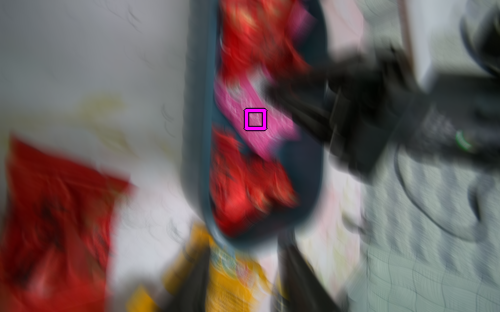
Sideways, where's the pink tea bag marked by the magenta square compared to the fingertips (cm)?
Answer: right 0.8 cm
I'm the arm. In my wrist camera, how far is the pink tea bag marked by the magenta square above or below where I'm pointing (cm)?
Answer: up 3.7 cm
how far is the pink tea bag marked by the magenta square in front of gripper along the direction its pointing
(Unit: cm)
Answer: 10.5 cm
